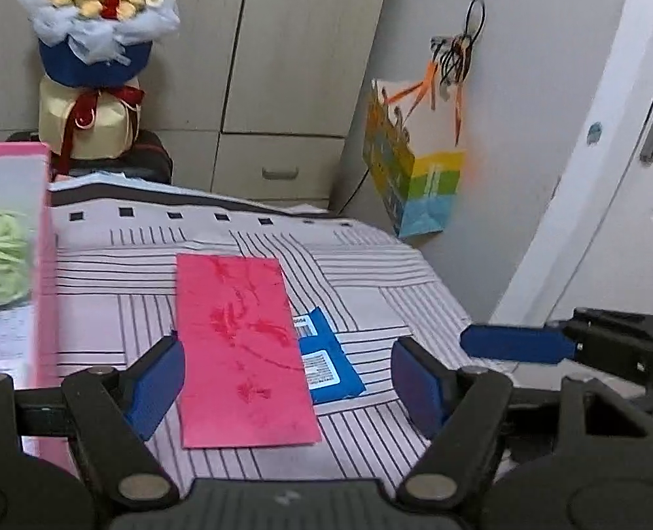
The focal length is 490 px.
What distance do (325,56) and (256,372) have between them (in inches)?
37.27

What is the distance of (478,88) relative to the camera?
0.83m

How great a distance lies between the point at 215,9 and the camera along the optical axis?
909mm

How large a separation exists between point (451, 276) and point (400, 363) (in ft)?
2.68

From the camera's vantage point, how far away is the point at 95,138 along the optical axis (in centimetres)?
76.0

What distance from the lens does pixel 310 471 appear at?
0.991 ft

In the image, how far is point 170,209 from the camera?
0.51m

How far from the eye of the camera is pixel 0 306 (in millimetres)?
313

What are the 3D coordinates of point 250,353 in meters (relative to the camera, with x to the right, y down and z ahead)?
(-0.053, 0.064, 0.341)

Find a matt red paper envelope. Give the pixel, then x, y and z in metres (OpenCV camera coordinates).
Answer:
[247,346], at (-0.056, 0.059, 0.345)

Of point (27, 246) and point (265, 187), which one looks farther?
point (265, 187)

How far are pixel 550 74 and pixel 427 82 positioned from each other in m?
0.22

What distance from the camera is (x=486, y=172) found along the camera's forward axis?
820 millimetres

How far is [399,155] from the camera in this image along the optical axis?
83.6cm

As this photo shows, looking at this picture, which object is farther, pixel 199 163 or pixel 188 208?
pixel 199 163

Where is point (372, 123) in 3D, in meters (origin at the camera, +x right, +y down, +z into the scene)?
(0.096, -0.285, 0.956)

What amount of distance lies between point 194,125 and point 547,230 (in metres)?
0.78

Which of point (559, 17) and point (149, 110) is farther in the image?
point (149, 110)

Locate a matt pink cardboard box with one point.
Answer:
(44, 248)
